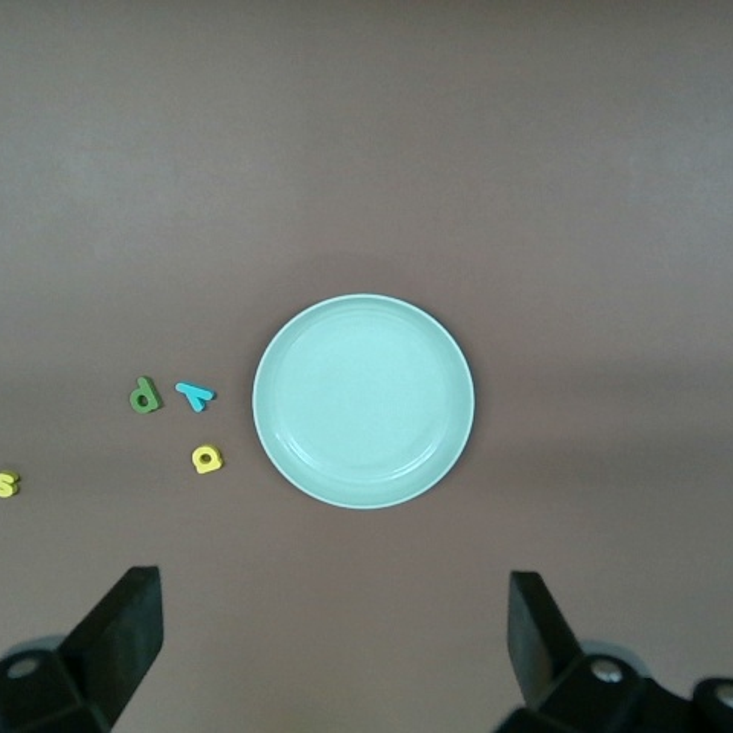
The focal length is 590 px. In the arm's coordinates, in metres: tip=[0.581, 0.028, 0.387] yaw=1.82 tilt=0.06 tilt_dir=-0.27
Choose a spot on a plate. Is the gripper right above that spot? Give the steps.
Plate: pixel (364, 388)
Where the gripper would land: (375, 364)
Gap right in the picture ≈ -0.011 m
Gap up in the picture ≈ -0.023 m
Picture right, in the arm's axes = (cos(yaw), sin(yaw)) = (cos(1.82), sin(1.82)) = (-0.247, 0.969)
Picture up, in the arm's axes = (-sin(yaw), cos(yaw)) = (-0.969, -0.247)
Move = gap right · picture right + gap up · picture up = -0.011 · (-0.247, 0.969) + (-0.023) · (-0.969, -0.247) = (0.025, -0.005) m
Goal = tip + move = (0.581, 0.028) + (0.025, -0.005) = (0.606, 0.023) m
Distance to move = √(0.025² + (-0.005)²) = 0.025 m
Lined up (within 0.02 m)? 0.025 ≥ 0.02, so no
